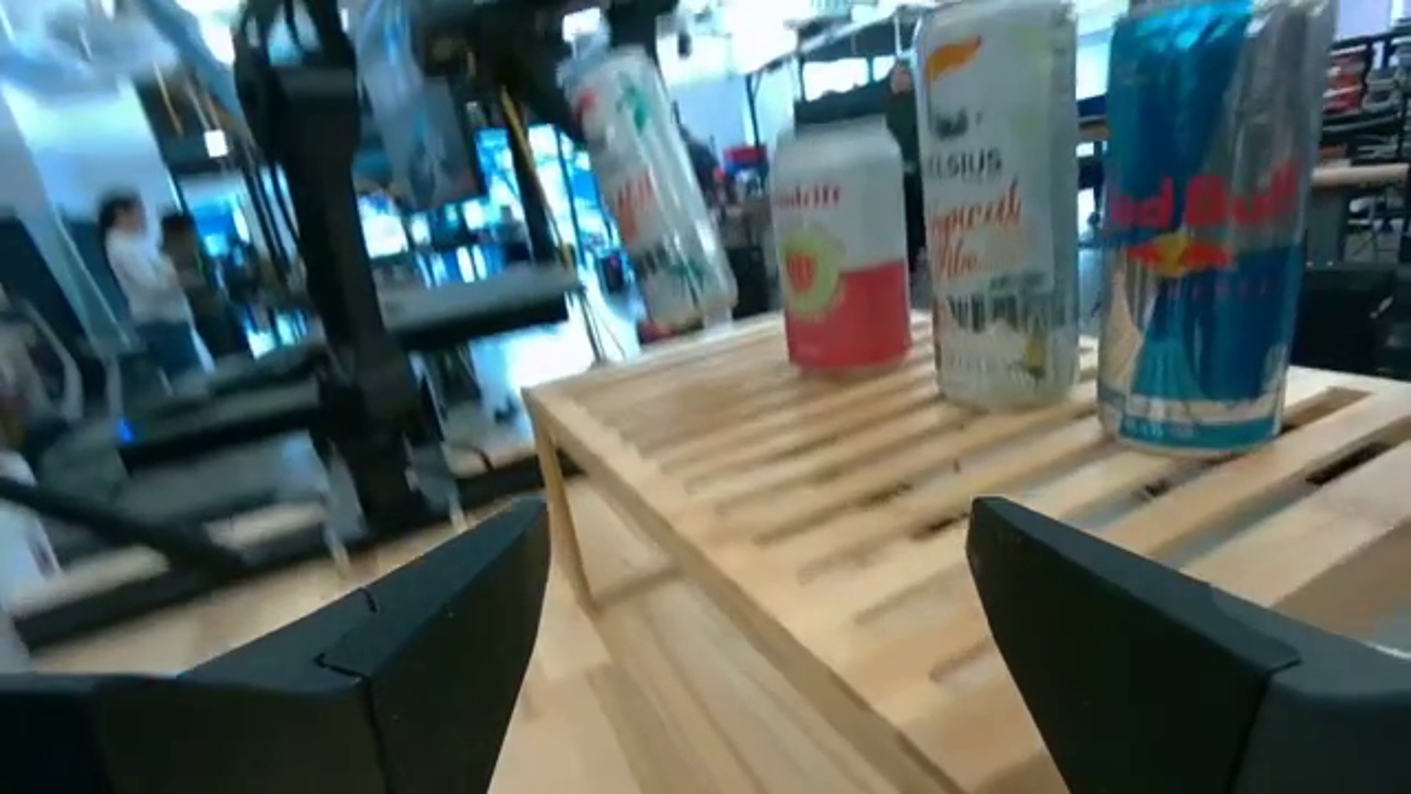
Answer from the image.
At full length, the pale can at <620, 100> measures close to 16 centimetres.
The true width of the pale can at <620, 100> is 6 centimetres.
